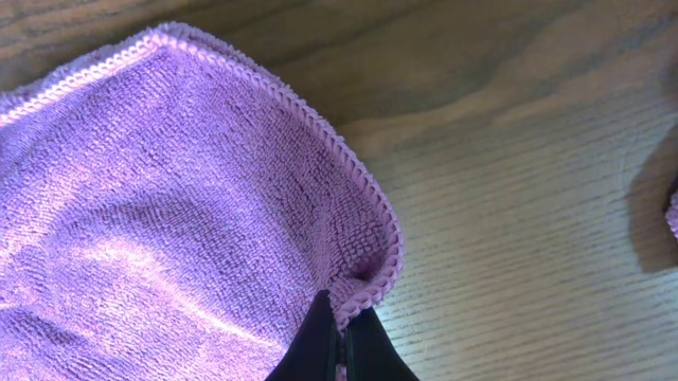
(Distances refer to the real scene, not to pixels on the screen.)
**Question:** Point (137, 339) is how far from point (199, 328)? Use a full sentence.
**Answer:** Going straight from point (199, 328) to point (137, 339) covers 2.9 cm.

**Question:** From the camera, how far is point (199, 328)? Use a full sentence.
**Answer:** Point (199, 328) lies at roughly 14.5 cm from the camera.

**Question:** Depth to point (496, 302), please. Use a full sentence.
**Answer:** Along the camera's viewing axis, point (496, 302) is 16.0 cm out.

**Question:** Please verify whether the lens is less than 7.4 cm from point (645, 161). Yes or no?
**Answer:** no

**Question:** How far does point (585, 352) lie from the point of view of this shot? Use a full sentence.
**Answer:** Seen from the camera, point (585, 352) lies at a depth of 16.6 cm.

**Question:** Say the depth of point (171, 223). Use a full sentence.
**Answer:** In camera coordinates, point (171, 223) has a depth of 13.7 cm.

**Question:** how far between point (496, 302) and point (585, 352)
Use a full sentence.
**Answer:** From point (496, 302) to point (585, 352) it is 5.5 cm.

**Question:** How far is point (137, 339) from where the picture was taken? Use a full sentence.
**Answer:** Looking through the camera, point (137, 339) is about 14.7 cm away.

